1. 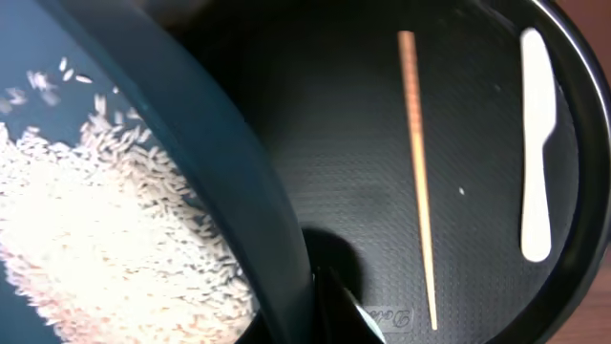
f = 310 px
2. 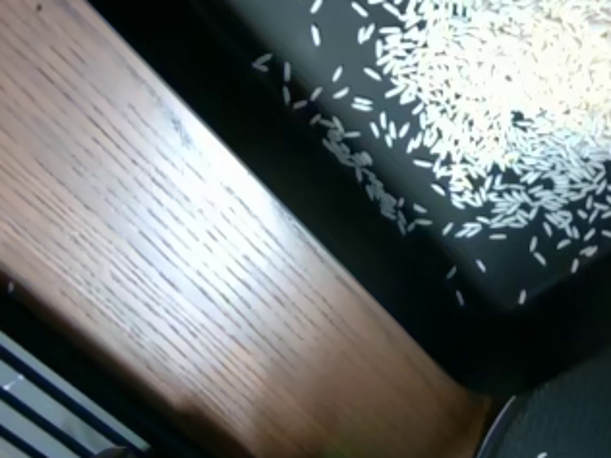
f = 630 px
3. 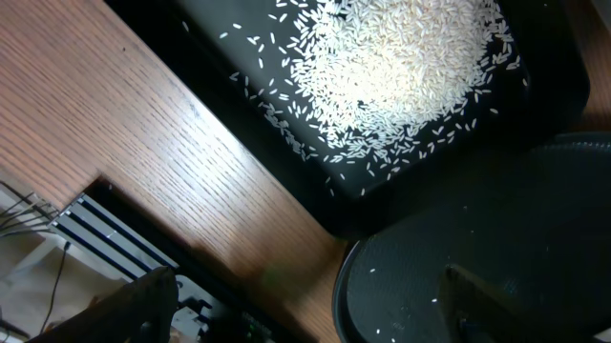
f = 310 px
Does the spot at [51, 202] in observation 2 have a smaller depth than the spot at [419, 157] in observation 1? Nope.
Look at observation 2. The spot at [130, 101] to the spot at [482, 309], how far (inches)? Around 6.3 in.
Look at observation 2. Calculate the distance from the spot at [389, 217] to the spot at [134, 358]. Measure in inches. Around 5.5 in.
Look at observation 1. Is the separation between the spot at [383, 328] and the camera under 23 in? Yep.
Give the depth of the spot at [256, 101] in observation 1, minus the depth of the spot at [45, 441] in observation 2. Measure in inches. -3.1 in.
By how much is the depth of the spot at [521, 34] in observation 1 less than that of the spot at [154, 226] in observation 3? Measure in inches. 2.8 in.
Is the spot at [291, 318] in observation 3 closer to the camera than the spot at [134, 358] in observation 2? Nope.
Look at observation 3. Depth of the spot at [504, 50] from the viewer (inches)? Around 8.2 in.
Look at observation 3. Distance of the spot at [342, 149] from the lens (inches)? Around 9.8 in.
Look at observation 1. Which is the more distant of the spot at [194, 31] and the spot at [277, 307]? The spot at [194, 31].
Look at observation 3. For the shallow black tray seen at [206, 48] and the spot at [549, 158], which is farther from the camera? The spot at [549, 158].
